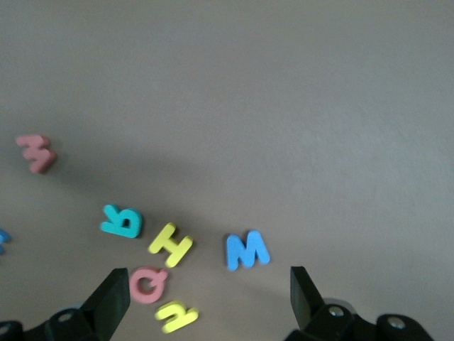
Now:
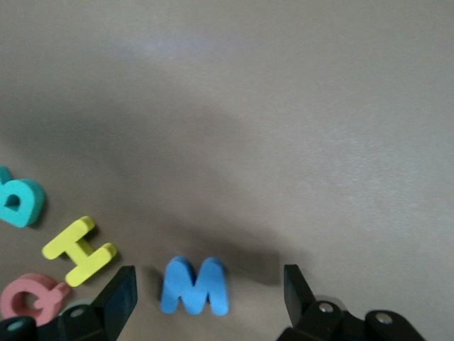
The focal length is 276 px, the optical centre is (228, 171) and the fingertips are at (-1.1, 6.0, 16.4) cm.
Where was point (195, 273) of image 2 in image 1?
[244, 241]
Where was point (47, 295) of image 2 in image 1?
[157, 276]
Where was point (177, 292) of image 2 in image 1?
[237, 254]
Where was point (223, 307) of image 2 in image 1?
[267, 258]
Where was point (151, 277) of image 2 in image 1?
[218, 250]
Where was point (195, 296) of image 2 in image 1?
[248, 255]
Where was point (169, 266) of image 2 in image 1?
[228, 240]
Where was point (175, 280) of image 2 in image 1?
[233, 247]
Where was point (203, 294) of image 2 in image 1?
[253, 252]
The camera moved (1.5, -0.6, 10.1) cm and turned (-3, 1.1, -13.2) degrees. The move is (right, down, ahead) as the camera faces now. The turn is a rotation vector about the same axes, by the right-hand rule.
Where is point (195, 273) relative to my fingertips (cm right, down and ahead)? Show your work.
Same point in image 1: (244, 241)
Lens distortion: small
Without the rotation = (244, 241) rotated by (3, -1.1, 13.2) degrees = (224, 227)
Parallax in y = 227 − 273 = -46 px
Pixels from centre = 227 − 171 = 56 px
Depth = (focal length × move down − pixels from centre × move ahead) ÷ parallax = (276 × (-0.6) − 56 × 10.1) ÷ (-46) = (-165.6 − 565.6) ÷ (-46) = -731.2 ÷ (-46) = 15.9 cm
Right of the camera = (x − centre x) × depth ÷ focal length = (195 − 228) × 15.9 ÷ 276 = -1.9 cm
Down from the camera = (y − centre y) × depth ÷ focal length = (273 − 171) × 15.9 ÷ 276 = 5.9 cm
From the fingertips = (right, down, depth) − fingertips = (-1.9, 5.9, 15.9) − (-1.1, 6.0, 16.4) = (-0.8, -0.1, -0.5) cm
If I closed now, would that point be between the fingertips? yes
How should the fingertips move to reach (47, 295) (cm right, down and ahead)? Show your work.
Same point in image 1: (157, 276)
Lens distortion: small
Without the rotation = (157, 276) rotated by (3, -1.1, 13.2) degrees = (132, 241)
Parallax in x = 132 − 47 = 85 px
Pixels from centre = 132 − 228 = -96 px
Depth = (focal length × move right − pixels from centre × move ahead) ÷ parallax = (276 × 1.5 − (-96) × 10.1) ÷ 85 = (414 − (-969.6)) ÷ 85 = 1383.6 ÷ 85 = 16.3 cm
Right of the camera ≈ -10.9 cm
Down from the camera ≈ 7.4 cm
From the fingertips = (right, down, depth) − fingertips = (-10.9, 7.4, 16.3) − (-1.1, 6.0, 16.4) = (-9.8, 1.4, -0.1) cm
If I closed now, would that point be between the fingertips? no
